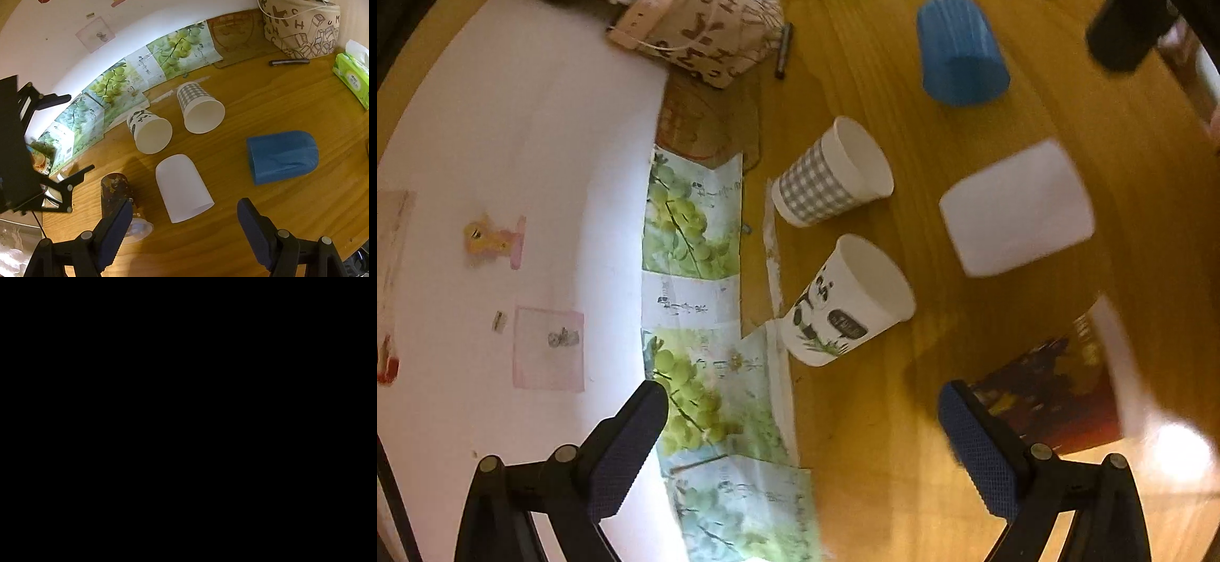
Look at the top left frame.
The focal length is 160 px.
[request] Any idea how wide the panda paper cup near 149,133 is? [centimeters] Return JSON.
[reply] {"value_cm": 6.9}
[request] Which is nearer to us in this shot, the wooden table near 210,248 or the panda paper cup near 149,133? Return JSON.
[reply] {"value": "wooden table"}
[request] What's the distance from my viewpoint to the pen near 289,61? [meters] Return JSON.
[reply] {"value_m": 0.279}
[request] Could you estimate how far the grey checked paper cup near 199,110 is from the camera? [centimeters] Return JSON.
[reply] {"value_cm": 25.6}
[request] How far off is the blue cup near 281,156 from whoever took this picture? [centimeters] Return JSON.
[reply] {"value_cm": 18.3}
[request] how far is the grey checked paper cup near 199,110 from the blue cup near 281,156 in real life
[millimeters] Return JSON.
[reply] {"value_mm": 144}
